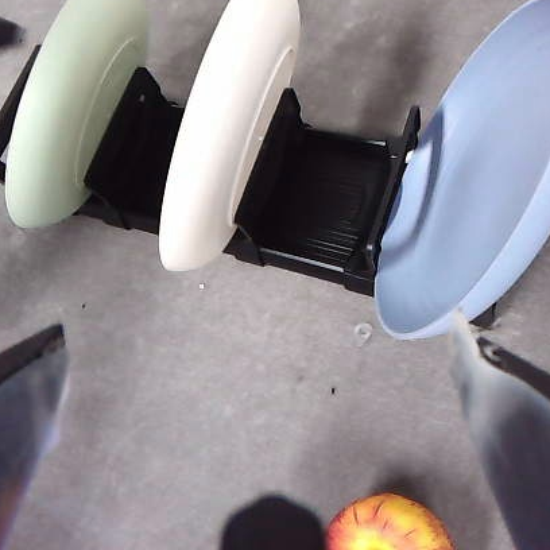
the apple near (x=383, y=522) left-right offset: 62mm to the right
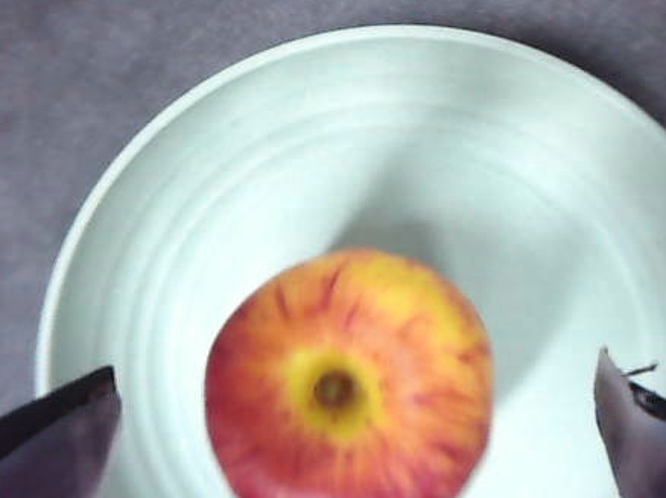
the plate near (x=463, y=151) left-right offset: 29mm to the right
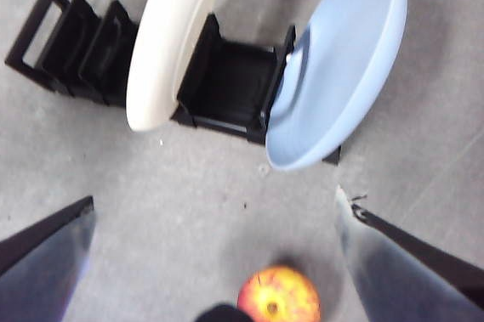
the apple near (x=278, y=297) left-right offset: 49mm to the right
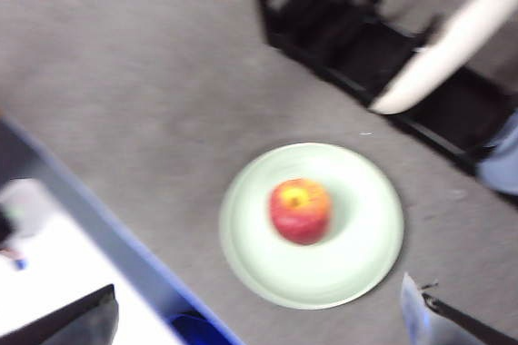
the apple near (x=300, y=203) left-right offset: 38mm to the right
